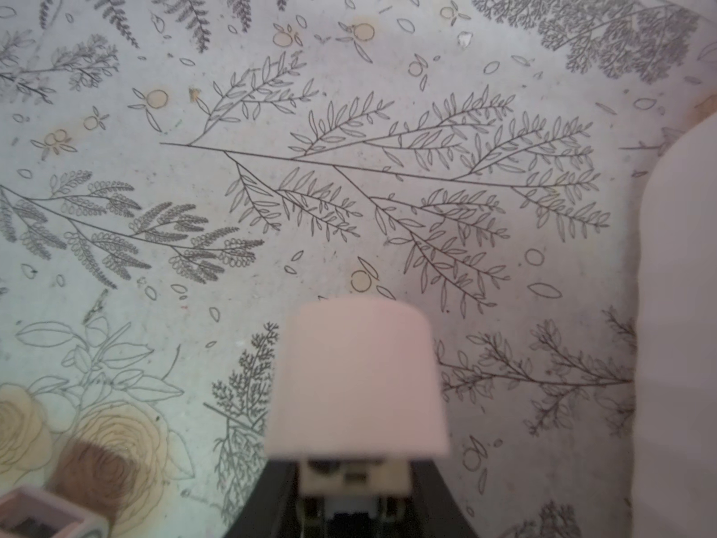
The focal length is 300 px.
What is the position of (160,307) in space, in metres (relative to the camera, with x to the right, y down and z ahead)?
(-0.071, 0.013, 0.107)

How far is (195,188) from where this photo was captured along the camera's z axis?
0.113 meters

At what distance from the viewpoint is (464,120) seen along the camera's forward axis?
0.117m

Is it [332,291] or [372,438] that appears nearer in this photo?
[372,438]

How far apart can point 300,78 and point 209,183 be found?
0.054 metres

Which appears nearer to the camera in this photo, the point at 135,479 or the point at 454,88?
the point at 135,479

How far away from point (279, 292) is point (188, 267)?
35 millimetres

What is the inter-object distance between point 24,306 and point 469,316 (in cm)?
16.0

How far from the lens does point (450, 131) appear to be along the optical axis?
0.382 ft

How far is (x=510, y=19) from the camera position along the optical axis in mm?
124

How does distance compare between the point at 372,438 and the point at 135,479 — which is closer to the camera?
the point at 372,438

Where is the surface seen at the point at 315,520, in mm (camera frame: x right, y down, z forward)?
(-10, 56, 73)

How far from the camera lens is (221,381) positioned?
0.103 m

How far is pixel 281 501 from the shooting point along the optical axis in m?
0.062

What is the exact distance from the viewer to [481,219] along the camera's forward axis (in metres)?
0.111

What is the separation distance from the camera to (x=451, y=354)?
10.4cm

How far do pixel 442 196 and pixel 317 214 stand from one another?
0.154 ft

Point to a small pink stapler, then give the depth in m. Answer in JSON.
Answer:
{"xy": [46, 515], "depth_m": 0.087}
